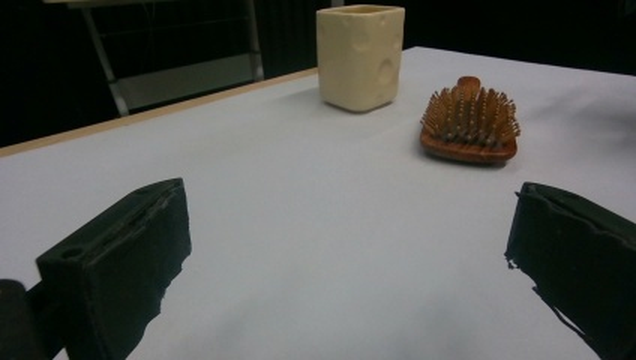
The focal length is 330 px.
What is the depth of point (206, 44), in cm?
183.5
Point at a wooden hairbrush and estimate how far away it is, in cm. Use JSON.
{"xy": [471, 131], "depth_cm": 28.5}
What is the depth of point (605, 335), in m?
0.066
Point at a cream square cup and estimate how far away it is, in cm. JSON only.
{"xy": [359, 29], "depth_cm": 34.4}
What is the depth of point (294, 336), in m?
0.160
